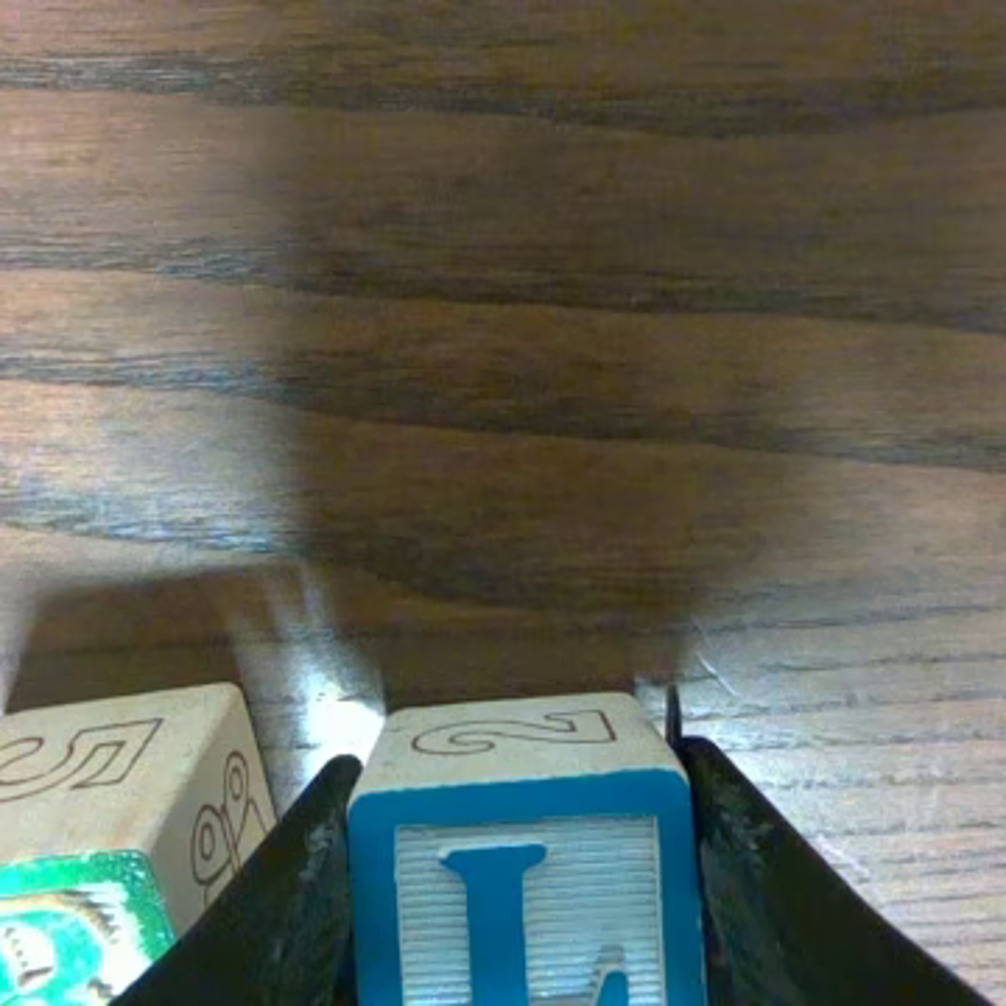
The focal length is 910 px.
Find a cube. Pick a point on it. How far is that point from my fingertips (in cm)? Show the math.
Where the fingertips would meet: pixel (499, 831), depth ≈ 9.5 cm
Cube: pixel (521, 800), depth ≈ 8.1 cm
Forward = object depth - fingertip depth = 8.1 - 9.5 = -1.4 cm
Right of the fingertips ≈ 0.2 cm
Down from the fingertips ≈ -0.8 cm
Straight-line distance = √(forward² + right² + down²) = √((-1.4)² + 0.2² + (-0.8)²) = 1.6 cm
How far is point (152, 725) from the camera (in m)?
0.10
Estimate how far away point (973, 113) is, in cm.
9.0
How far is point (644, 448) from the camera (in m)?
0.10
